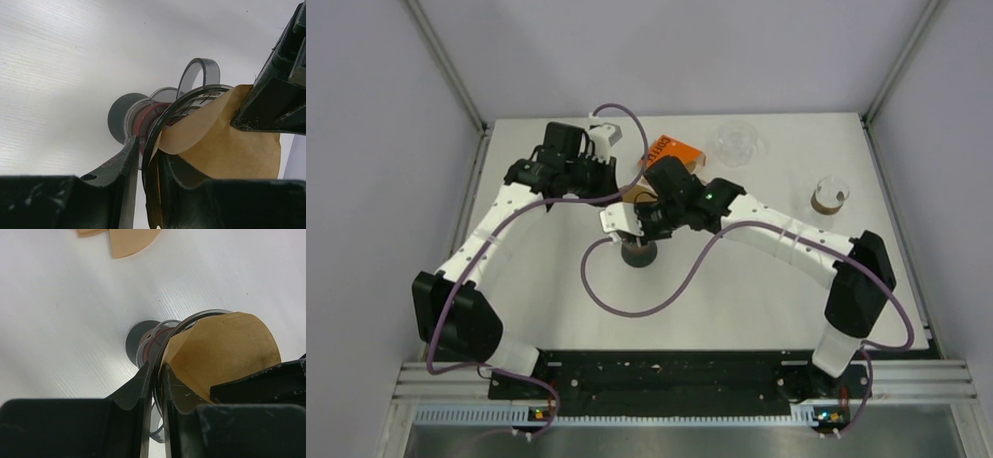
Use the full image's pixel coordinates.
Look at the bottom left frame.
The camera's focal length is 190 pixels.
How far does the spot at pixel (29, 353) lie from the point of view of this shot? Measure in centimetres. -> approximately 29.3 centimetres
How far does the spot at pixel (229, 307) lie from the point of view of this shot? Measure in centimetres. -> approximately 38.1 centimetres
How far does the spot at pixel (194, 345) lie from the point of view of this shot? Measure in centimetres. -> approximately 17.5 centimetres
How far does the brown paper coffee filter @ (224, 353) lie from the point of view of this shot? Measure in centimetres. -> approximately 17.2 centimetres
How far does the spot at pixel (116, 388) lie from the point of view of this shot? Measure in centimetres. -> approximately 33.6 centimetres
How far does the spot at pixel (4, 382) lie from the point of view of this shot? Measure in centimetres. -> approximately 28.8 centimetres
